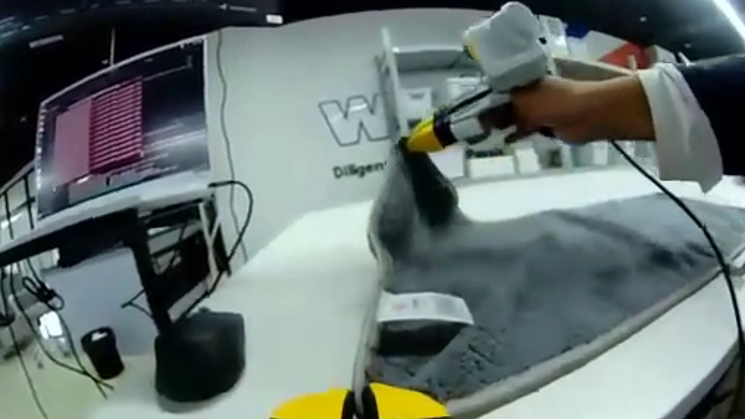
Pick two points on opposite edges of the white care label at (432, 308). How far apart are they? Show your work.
True span ~ 5.3 cm
Opposite edges: (378, 307), (468, 309)
Apparent span = sqrt((468 - 378)**2 + (309 - 307)**2) = 90 px
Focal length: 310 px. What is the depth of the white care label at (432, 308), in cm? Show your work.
Depth = focal length * true span / apparent span = 310 * 5.3 / 90 = 18.3 cm
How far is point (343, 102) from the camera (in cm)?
269.4
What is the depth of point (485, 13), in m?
2.503
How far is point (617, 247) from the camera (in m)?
0.231
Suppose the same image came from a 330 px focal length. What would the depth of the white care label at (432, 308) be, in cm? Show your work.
Depth = focal length * true span / apparent span = 330 * 5.3 / 90 = 19.4 cm
